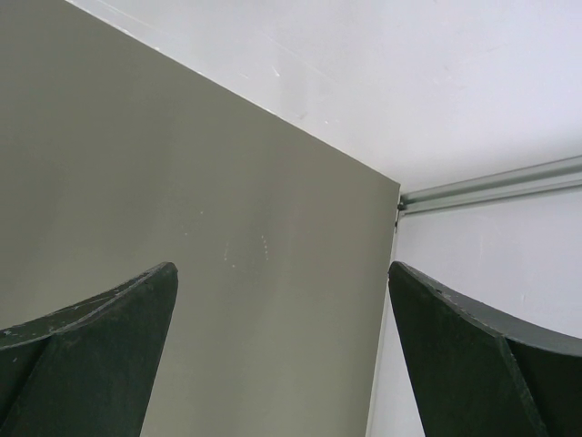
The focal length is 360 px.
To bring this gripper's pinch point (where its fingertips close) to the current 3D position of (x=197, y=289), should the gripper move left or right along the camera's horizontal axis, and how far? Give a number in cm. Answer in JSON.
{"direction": "left", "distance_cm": 9.3}

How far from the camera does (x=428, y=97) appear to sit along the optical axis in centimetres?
35.7

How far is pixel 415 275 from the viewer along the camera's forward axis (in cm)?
12.6

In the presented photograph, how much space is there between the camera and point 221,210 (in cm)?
39.0

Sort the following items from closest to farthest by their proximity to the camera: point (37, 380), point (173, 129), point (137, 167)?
point (37, 380)
point (137, 167)
point (173, 129)

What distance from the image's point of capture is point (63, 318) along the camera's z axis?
0.088 metres

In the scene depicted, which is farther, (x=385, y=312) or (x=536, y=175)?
(x=385, y=312)

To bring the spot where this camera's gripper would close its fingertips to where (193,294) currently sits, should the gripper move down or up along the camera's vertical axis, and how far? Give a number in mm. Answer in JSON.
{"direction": "down", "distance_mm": 54}

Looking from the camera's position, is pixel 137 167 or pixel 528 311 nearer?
pixel 137 167

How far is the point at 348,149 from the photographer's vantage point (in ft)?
1.599

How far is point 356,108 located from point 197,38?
0.181 m

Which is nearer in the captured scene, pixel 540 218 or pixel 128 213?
pixel 128 213

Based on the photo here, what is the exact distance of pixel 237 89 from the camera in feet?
1.334

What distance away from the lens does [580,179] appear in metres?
0.391

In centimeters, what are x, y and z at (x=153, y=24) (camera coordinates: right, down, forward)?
(-13.1, -18.7, 33.5)

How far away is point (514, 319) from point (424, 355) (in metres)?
0.032

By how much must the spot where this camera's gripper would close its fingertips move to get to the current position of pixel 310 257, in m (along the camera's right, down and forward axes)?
(0.028, 0.025, 0.301)

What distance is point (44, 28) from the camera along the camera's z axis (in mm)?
314

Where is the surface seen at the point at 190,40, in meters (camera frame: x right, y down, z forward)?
(-0.098, -0.177, 0.346)

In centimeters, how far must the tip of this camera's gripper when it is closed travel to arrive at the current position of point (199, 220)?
24.6

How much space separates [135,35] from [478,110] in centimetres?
35.5

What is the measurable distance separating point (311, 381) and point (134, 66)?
15.78 inches

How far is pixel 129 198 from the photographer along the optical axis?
0.340 metres

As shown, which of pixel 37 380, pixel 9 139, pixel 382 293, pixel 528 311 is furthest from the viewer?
pixel 382 293

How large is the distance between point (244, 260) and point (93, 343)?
0.314 meters

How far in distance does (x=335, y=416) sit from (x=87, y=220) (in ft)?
1.200

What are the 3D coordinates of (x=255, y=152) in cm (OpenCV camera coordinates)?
(-4.2, -8.1, 41.9)
